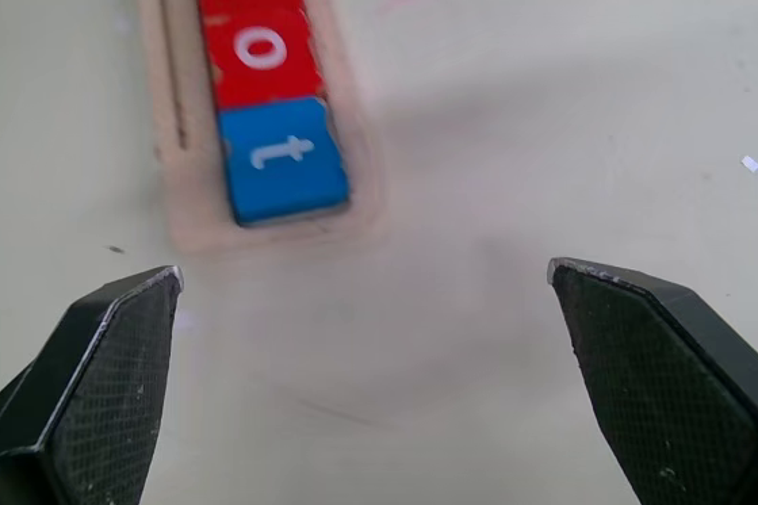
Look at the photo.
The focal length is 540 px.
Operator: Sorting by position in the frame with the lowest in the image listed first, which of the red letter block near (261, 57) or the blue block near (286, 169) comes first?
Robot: the blue block
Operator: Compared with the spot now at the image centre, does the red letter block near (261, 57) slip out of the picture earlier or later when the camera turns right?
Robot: earlier
